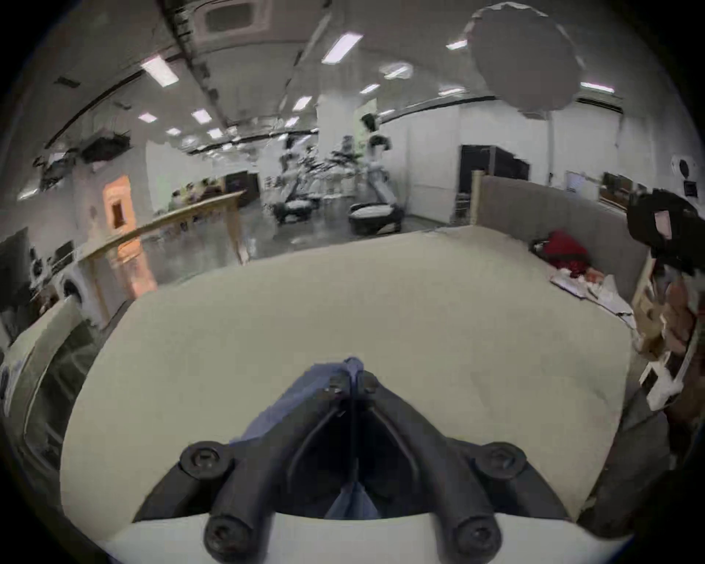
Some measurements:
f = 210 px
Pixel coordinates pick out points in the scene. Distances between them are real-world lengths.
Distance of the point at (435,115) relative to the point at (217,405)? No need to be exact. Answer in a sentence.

The actual distance between the point at (217,405) and the point at (435,115) is close to 3507 mm.

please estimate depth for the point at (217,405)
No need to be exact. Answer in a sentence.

The point at (217,405) is at a depth of 276 mm.

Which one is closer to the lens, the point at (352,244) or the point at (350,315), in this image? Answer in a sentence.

Of the point at (352,244) and the point at (350,315), nearest the camera position is the point at (350,315).

